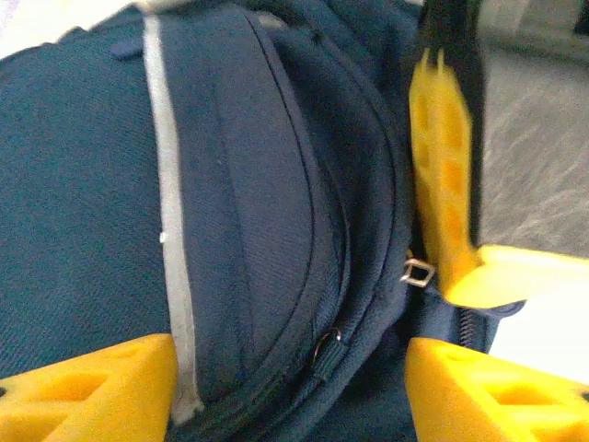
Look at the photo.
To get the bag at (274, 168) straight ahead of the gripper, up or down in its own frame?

up

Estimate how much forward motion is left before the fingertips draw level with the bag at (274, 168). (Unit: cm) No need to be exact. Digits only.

5

